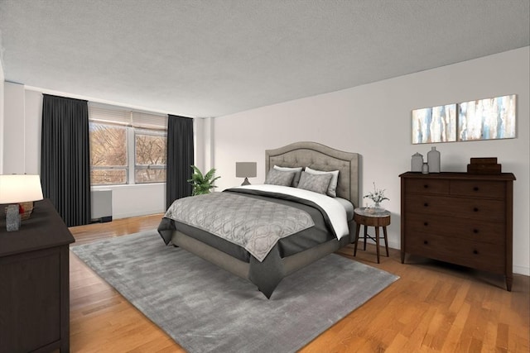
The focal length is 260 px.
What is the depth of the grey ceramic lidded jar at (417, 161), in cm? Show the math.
Edge pixels: (417, 152), (416, 172)
Actual size ≈ 24.4 cm
Size in the image = √((417 − 416)² + (172 − 152)²) = 20 px
Depth = focal length × actual size / size in the image = 260 × 24.4 / 20 = 317.2 cm
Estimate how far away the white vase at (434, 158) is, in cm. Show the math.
Edge pixels: (433, 146), (433, 172)
Actual size ≈ 30.9 cm
Size in the image = 172 − 146 = 26 px
Depth = focal length × actual size / size in the image = 260 × 30.9 / 26 = 309.0 cm
